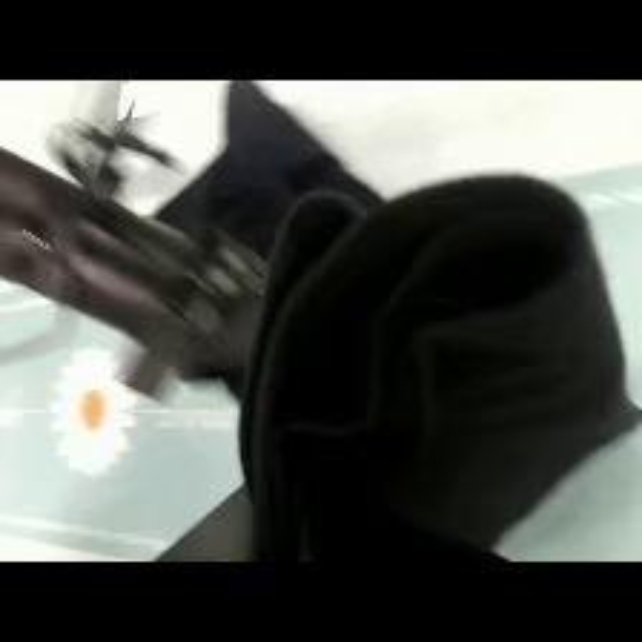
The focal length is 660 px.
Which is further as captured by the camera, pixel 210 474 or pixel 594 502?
pixel 210 474

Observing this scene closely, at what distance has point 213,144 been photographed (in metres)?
0.543

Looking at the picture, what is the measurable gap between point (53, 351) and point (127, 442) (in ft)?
0.462

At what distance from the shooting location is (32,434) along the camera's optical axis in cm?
65.8

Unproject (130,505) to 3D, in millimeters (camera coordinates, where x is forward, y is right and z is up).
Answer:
(573, -129, -130)

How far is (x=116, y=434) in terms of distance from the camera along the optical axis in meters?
0.589

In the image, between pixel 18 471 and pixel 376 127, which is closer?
pixel 376 127

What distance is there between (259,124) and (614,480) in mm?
355

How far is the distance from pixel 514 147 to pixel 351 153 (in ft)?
0.382

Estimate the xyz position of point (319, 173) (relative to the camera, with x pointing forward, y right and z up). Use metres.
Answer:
(0.480, 0.030, 0.134)

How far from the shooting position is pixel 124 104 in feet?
1.998

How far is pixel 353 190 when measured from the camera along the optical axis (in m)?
0.464

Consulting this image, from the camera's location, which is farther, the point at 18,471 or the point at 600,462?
the point at 18,471

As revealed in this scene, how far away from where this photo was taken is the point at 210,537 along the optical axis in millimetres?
143

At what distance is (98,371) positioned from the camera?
1.996 feet

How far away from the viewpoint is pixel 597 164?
0.377 m

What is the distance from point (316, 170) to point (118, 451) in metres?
0.298

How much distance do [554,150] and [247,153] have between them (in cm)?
22.9

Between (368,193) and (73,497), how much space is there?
0.388m

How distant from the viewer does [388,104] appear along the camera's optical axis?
459 millimetres

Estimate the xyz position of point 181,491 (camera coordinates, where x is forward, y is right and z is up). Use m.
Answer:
(0.540, -0.080, -0.111)
